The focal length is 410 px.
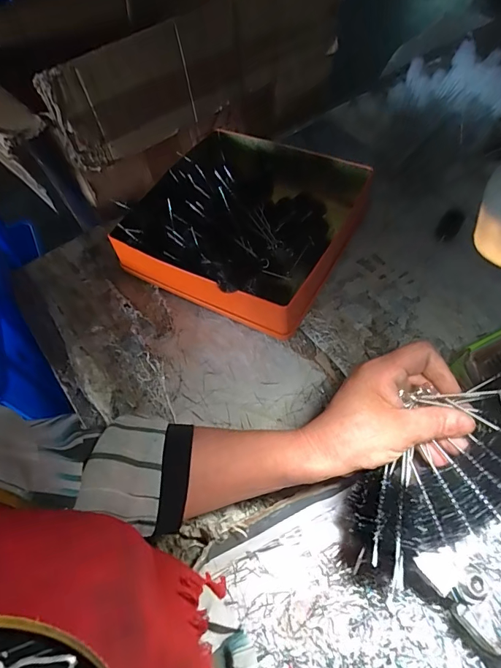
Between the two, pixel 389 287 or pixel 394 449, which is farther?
pixel 389 287

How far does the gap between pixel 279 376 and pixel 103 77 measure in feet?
1.278

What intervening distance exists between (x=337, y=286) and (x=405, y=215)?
16.6 cm

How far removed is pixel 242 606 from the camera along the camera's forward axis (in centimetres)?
34.1

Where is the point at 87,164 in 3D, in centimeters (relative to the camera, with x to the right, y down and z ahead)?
(-21.1, -21.8, 52.7)

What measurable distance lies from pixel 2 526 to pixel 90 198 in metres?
0.515

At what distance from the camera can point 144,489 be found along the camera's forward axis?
287mm

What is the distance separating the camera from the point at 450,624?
0.311 metres

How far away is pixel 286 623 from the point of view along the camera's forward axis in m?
0.332

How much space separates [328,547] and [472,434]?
0.160 m

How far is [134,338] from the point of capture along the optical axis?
48.3 cm

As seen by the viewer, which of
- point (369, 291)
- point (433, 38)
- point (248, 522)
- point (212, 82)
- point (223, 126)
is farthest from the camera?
point (433, 38)

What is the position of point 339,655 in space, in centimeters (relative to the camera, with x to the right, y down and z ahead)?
(7.0, 25.0, 31.8)

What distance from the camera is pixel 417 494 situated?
303 mm

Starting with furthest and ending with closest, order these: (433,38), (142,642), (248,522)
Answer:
(433,38) > (248,522) > (142,642)

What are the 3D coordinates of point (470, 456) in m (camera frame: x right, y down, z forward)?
(0.158, 0.088, 0.294)

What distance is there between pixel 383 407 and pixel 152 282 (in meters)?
0.347

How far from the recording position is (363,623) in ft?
1.068

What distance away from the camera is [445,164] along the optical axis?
0.586 m

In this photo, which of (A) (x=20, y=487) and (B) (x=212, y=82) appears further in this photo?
(B) (x=212, y=82)

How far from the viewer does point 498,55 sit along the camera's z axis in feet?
1.927

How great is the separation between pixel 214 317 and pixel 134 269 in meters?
0.123

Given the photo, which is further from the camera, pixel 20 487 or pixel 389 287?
pixel 389 287
